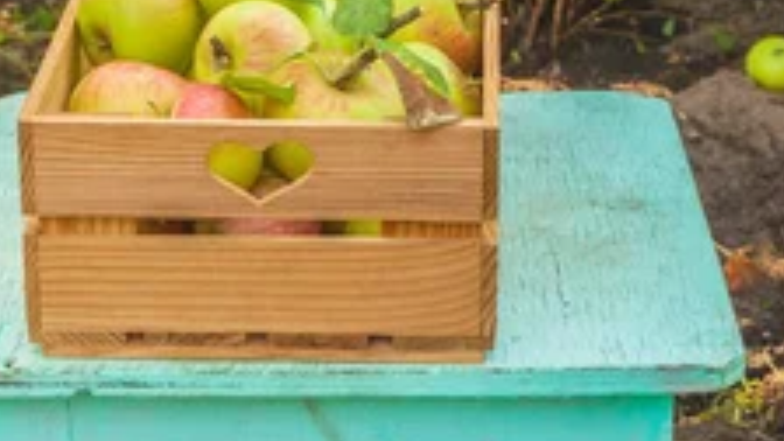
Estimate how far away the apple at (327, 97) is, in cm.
208.8
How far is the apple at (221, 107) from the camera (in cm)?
207.6
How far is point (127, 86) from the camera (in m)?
2.115
